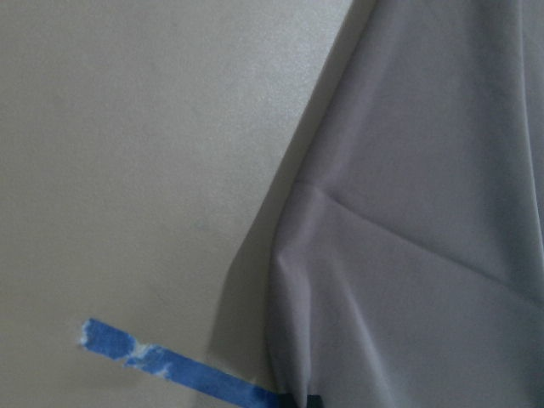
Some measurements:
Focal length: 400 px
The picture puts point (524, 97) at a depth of 256 mm.
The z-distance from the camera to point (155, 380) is 151 mm.
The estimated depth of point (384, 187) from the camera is 204 mm.
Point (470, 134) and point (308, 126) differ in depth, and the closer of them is point (308, 126).
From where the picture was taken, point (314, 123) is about 183 mm away.
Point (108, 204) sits 141 mm from the camera.
